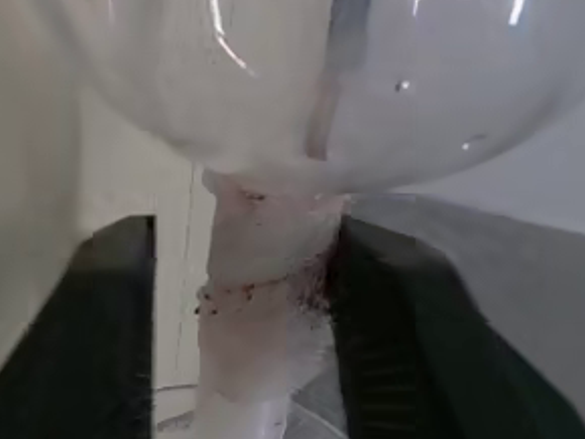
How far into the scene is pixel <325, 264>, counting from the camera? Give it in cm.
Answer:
9.6 centimeters
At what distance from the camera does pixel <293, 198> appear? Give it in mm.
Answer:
91 millimeters
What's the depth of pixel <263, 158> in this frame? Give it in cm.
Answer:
8.7 centimeters
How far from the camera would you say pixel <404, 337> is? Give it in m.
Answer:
0.077 meters
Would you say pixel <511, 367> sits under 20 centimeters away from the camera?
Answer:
yes
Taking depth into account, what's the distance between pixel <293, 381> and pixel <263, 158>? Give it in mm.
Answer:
33 millimeters
